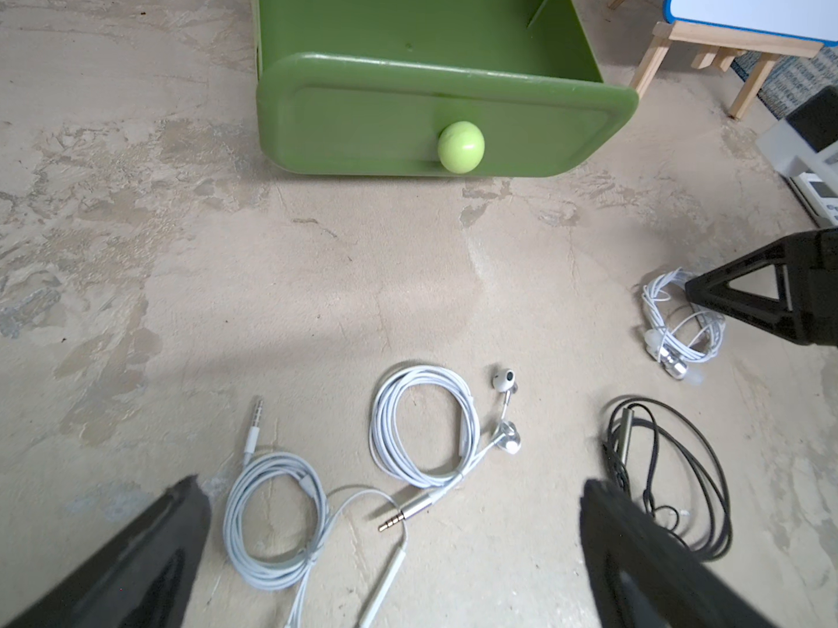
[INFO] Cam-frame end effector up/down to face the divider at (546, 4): Up.
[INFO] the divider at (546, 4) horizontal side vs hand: Right.
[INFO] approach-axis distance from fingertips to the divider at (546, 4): 25.7 cm.
